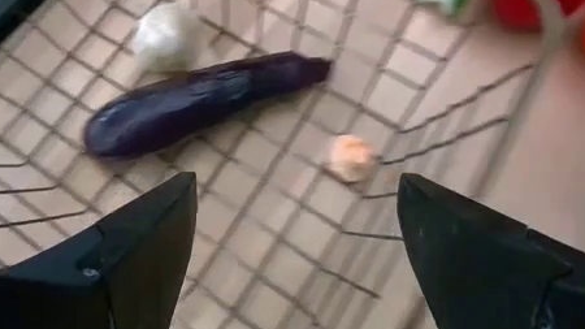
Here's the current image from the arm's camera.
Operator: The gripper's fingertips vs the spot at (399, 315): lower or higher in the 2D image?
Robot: Higher
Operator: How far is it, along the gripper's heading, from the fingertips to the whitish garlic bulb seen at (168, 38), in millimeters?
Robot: 169 mm
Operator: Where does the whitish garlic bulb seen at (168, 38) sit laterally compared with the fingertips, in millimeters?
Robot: Left by 70 mm
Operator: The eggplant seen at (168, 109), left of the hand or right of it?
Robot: Left
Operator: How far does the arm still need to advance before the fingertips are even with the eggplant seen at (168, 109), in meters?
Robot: 0.140 m
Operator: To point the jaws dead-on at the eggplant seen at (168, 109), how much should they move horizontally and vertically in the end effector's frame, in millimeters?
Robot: Left by 66 mm and down by 25 mm
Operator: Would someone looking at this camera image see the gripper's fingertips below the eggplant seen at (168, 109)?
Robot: Yes
